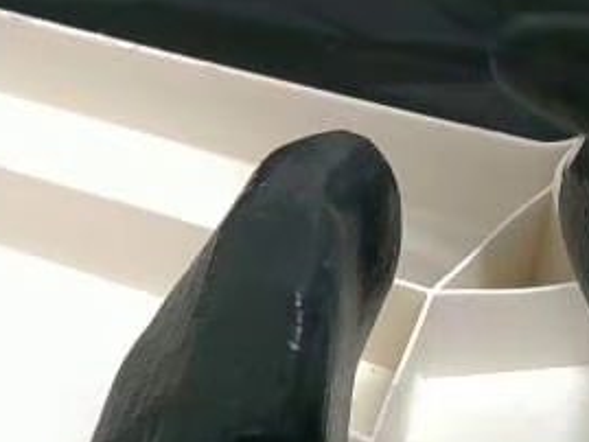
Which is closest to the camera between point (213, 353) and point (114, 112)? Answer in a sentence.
It's point (213, 353).

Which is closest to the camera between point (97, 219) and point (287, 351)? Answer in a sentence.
It's point (287, 351).

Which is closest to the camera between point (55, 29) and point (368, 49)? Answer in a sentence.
It's point (55, 29).

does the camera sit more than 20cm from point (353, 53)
Yes

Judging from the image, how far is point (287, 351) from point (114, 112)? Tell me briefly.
Close to 20.6cm.

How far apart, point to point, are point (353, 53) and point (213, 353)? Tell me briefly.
Around 25.5cm.

